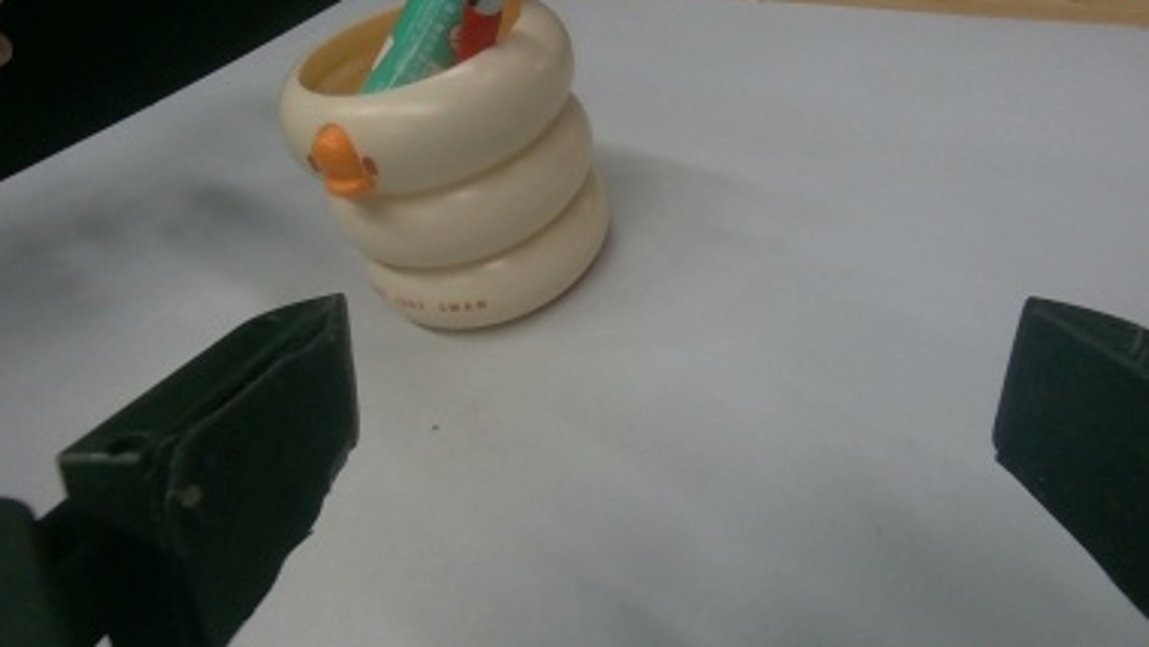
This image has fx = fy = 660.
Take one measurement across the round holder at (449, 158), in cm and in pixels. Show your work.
True span ≈ 9.0 cm
Opposite edges: (329, 194), (591, 130)
Apparent span = √((591 - 329)² + (194 - 130)²) = 270 px
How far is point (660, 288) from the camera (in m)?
0.253
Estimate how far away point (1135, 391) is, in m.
0.067
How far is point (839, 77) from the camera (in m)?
0.339
